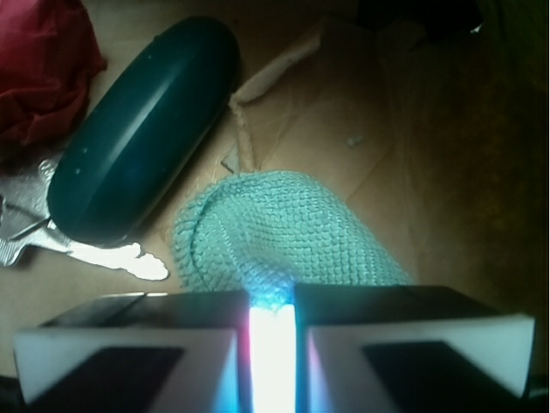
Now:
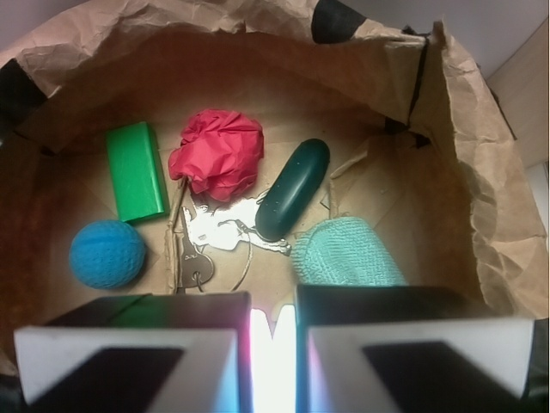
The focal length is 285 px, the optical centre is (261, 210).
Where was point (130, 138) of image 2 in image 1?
out of view
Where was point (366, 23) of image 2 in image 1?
out of view
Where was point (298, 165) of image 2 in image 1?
[154, 64]
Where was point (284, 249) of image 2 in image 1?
[136, 261]
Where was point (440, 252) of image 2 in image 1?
[464, 270]
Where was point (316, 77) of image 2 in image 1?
out of view
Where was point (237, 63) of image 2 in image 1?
out of view
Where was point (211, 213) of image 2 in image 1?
out of view
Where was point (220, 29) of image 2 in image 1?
out of view
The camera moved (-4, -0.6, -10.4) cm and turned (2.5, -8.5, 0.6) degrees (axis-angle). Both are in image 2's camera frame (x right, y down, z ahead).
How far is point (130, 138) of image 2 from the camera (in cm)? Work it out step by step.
Same point in image 1: out of view, so can't triangulate
Depth ≈ 18.4 cm
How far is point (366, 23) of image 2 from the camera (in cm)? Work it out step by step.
Same point in image 1: out of view, so can't triangulate
Depth ≈ 9.3 cm
